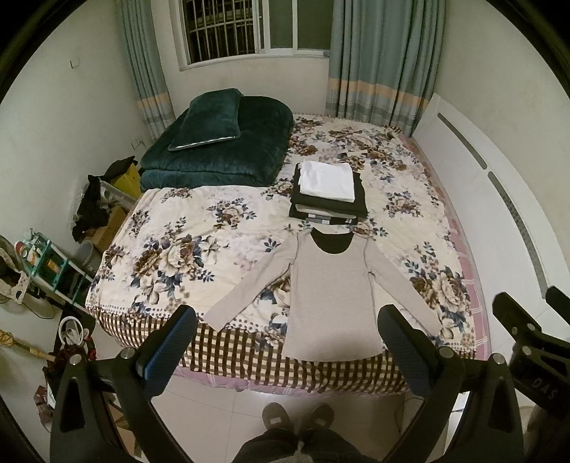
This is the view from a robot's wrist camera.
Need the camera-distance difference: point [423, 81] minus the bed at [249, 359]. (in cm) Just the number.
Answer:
52.9
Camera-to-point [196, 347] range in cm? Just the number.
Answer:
57.4
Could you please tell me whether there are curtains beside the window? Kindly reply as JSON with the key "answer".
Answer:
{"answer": "yes"}
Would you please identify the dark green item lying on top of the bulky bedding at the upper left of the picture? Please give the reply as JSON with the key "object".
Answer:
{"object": "pillow"}
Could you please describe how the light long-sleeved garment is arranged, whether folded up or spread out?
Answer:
The garment is spread out flat with its sleeves extended.
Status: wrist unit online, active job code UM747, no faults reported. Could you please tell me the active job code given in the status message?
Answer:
UM747
